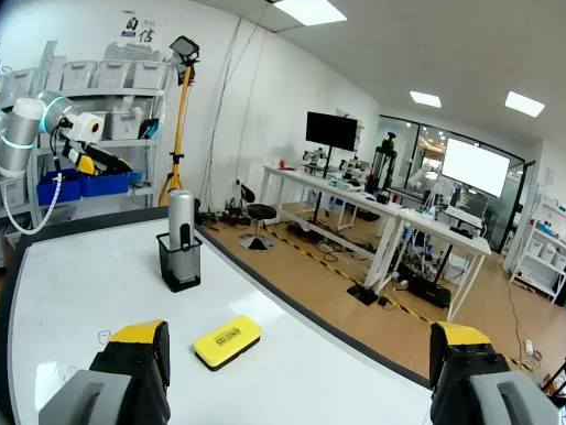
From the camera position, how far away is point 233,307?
409mm

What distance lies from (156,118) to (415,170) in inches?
213.18

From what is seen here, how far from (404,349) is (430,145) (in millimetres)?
5074

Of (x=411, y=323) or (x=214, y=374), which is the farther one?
(x=411, y=323)

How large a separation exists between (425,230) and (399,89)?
358.7 cm

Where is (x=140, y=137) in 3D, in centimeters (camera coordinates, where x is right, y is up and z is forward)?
(-121.7, 65.0, 163.1)

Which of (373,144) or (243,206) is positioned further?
(373,144)

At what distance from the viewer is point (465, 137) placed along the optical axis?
12.891ft

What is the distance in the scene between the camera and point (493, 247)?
151.25 inches

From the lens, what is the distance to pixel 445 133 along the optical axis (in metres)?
4.333

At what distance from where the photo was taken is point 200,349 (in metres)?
0.274

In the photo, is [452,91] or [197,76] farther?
[452,91]

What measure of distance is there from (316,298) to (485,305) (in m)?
1.994

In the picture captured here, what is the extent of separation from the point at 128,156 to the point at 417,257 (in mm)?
3321

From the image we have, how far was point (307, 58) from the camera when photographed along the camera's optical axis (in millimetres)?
3101

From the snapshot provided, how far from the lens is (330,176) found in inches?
105.13

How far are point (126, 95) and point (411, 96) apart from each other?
15.443ft

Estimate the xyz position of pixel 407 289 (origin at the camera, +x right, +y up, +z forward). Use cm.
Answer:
(121.5, -74.1, 194.4)

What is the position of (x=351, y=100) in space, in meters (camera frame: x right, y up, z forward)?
(1.379, 2.338, 4.269)

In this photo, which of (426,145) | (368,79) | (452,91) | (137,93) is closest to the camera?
(137,93)

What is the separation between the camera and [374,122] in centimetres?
524.2

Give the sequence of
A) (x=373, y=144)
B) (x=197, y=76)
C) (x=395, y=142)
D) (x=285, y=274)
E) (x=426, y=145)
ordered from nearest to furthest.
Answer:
(x=285, y=274) < (x=197, y=76) < (x=426, y=145) < (x=395, y=142) < (x=373, y=144)

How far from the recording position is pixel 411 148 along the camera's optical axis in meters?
4.895
